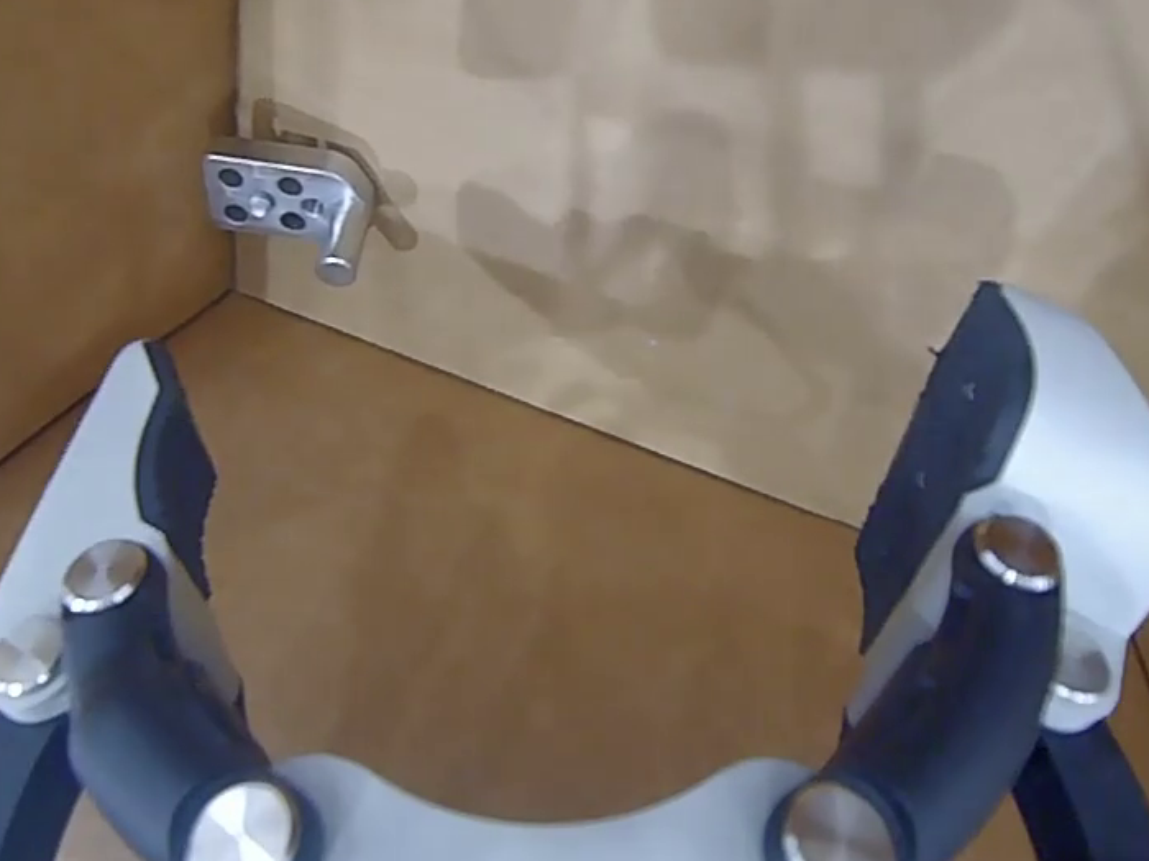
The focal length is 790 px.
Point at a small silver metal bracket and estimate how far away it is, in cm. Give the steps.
Location: (266, 189)
Endpoints: (203, 181), (368, 226)
Apparent size = √((368 − 203)² + (226 − 181)²) = 171 px
True size ≈ 4.5 cm
Depth = focal length × true size ÷ apparent size = 790 × 4.5 ÷ 171 = 20.8 cm
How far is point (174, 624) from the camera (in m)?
0.07
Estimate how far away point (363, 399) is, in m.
0.23
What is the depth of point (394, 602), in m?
0.18
